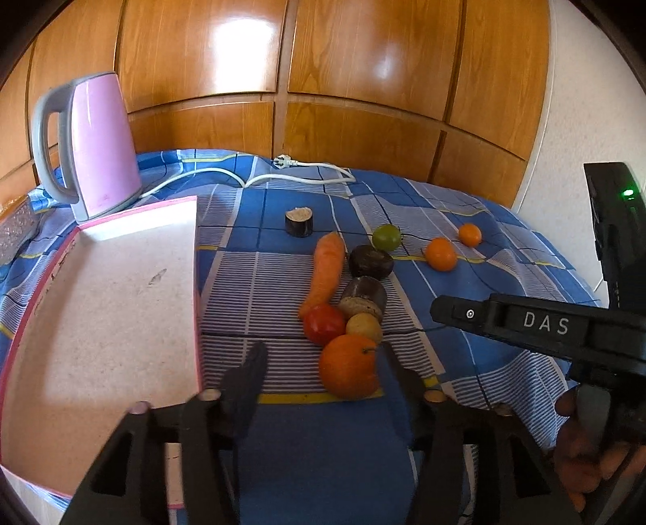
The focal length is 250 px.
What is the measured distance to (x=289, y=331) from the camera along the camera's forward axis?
175mm

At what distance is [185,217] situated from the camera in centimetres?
26.0

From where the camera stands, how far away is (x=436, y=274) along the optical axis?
25.9 centimetres

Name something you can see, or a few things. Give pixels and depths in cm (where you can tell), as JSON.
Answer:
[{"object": "counter", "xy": [464, 210], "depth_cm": 44.7}, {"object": "wood panels", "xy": [250, 53]}]

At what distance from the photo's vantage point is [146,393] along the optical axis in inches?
4.53

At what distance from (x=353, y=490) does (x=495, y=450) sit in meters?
0.09

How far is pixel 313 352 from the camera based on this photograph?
164 millimetres

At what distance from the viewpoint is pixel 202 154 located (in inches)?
16.80

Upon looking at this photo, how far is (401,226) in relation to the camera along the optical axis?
32.6cm

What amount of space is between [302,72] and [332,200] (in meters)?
0.30

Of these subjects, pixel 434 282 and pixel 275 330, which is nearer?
pixel 275 330

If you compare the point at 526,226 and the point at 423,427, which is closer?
the point at 423,427

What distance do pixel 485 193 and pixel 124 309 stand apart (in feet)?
2.80

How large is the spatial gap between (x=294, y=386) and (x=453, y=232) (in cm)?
34.3

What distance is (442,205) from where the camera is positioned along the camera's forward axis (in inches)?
17.23

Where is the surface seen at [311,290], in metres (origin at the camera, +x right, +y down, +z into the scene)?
(-0.007, 0.007, 0.196)

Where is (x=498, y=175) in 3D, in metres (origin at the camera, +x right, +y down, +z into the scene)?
(0.543, -0.321, 0.562)

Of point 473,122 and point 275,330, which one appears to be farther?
point 473,122
